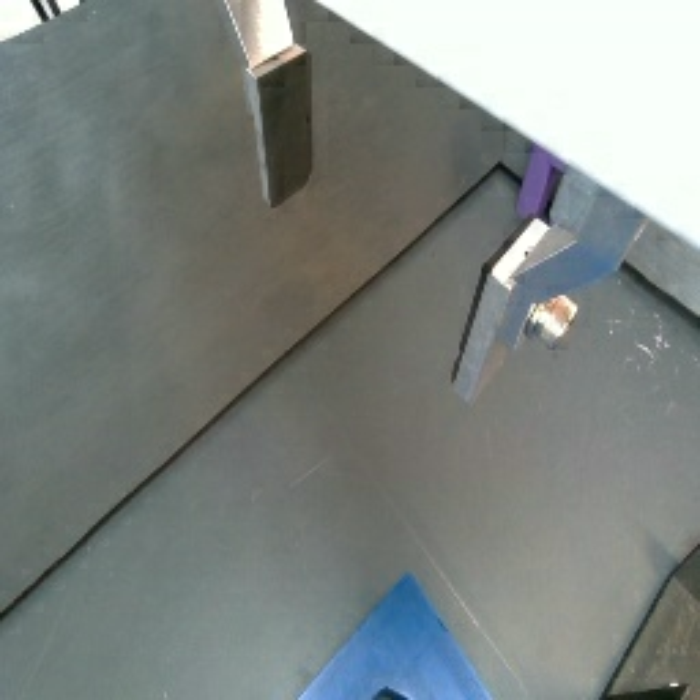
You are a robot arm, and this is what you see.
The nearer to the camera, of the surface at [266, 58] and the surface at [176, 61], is the surface at [266, 58].
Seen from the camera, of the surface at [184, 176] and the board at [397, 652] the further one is the surface at [184, 176].
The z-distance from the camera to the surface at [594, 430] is 0.297 m.
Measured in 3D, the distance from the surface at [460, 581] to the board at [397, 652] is 0.075 m.
